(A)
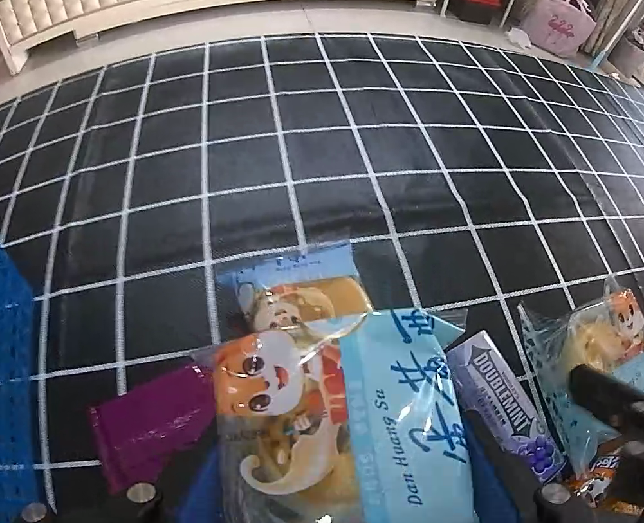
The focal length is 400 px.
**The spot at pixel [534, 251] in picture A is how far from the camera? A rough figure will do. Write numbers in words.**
twenty-two centimetres

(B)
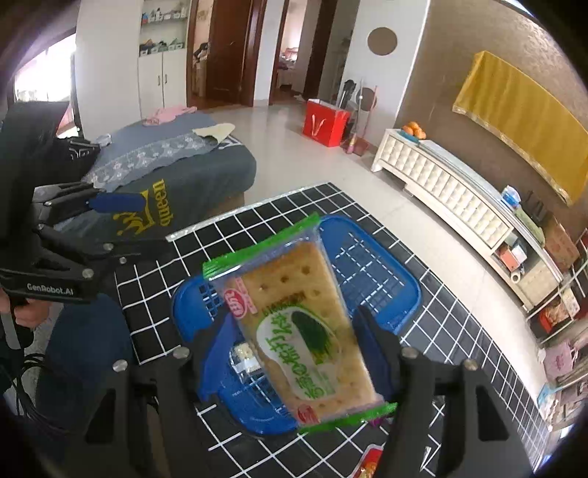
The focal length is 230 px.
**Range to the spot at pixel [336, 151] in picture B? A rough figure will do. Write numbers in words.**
one hundred seventy-six centimetres

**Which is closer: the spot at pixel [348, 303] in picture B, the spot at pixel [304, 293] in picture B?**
the spot at pixel [304, 293] in picture B

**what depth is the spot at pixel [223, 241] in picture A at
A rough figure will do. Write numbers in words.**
twenty-one centimetres

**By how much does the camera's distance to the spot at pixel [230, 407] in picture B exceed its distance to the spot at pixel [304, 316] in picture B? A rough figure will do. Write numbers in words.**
four centimetres

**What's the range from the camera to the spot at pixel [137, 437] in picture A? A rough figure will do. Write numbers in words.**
fourteen centimetres

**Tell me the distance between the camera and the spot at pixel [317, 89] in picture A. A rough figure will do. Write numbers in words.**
twenty-eight centimetres

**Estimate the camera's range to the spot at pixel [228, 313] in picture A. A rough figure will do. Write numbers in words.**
nineteen centimetres

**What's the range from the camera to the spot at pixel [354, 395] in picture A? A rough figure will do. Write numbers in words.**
ten centimetres

